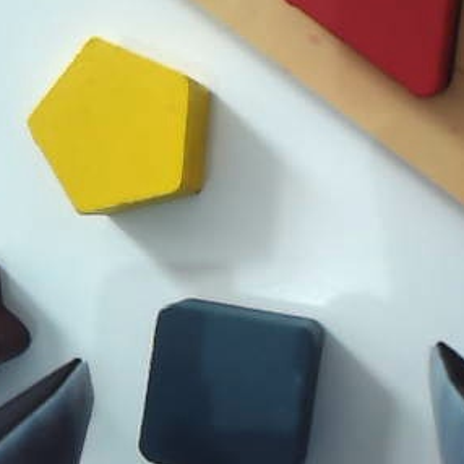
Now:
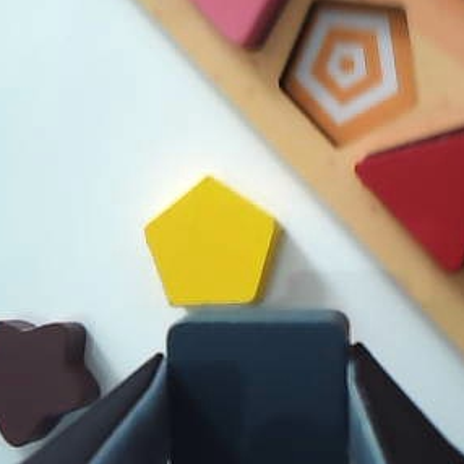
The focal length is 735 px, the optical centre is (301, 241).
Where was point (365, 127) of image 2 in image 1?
out of view
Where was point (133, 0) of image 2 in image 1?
out of view
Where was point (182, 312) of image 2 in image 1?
[108, 224]
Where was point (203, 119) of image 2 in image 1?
out of view
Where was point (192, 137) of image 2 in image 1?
out of view
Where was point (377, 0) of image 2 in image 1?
out of view
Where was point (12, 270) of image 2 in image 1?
out of view
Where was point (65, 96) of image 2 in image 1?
out of view
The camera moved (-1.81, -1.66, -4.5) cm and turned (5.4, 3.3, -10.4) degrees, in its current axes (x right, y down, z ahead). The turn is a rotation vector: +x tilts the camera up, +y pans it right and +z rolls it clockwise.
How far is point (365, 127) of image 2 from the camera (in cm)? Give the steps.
Same point in image 1: out of view, so can't triangulate
Depth ≈ 18.6 cm
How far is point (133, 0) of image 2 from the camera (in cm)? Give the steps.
Same point in image 1: out of view, so can't triangulate
Depth ≈ 20.2 cm
